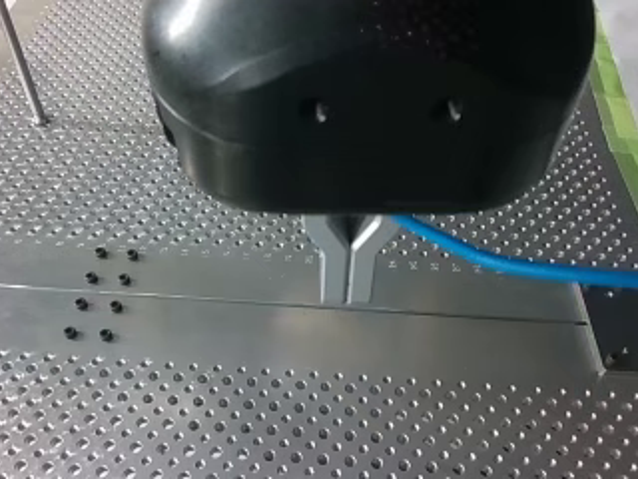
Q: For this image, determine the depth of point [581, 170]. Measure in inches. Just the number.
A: 26.7
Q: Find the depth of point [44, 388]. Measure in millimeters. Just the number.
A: 475
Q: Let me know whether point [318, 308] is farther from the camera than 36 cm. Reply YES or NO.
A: YES
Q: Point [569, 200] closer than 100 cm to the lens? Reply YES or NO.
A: YES
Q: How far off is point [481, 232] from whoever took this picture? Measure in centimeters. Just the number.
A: 60.9
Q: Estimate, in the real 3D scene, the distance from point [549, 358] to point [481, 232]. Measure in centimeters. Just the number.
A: 14.6
